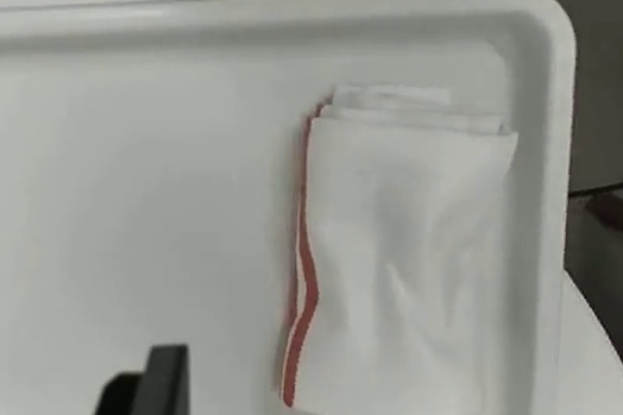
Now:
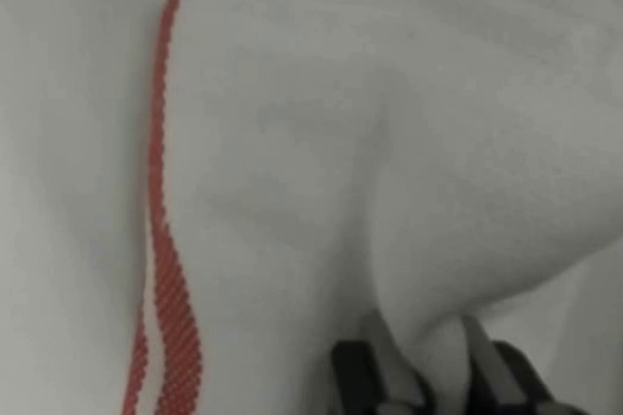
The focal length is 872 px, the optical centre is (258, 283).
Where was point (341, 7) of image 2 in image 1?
[374, 131]
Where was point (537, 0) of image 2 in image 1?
[447, 119]
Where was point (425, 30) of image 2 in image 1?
[410, 137]
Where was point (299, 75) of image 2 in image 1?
[364, 160]
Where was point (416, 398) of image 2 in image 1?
on the gripper
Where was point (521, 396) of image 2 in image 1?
on the gripper
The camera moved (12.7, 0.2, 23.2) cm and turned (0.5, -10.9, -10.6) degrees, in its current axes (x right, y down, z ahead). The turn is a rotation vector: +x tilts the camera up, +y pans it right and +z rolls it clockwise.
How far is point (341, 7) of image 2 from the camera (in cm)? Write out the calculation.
Match in image 1: (374, 131)
Lens distortion: small
With the camera's turn undone = (374, 131) rotated by (-0.5, 10.9, 10.6) degrees = (575, 173)
Shift in x = 575 − 341 = 234 px
Pixels from centre = 575 − 258 = 317 px
Depth = (focal length × move right − pixels from centre × move ahead) ÷ shift = (872 × 12.7 − 317 × 23.2) ÷ 234 = (11074.4 − 7354.4) ÷ 234 = 3720 ÷ 234 = 15.9 cm
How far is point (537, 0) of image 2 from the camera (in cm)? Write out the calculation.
Match in image 1: (447, 119)
Lens distortion: small
With the camera's turn undone = (447, 119) rotated by (-0.5, 10.9, 10.6) degrees = (658, 172)
Shift in y = 172 − 0 = 172 px
Pixels from centre = 172 − 283 = -111 px
Depth = (focal length × move down − pixels from centre × move ahead) ÷ shift = (872 × 0.2 − (-111) × 23.2) ÷ 172 = (174.4 − (-2575.2)) ÷ 172 = 2749.6 ÷ 172 = 16.0 cm
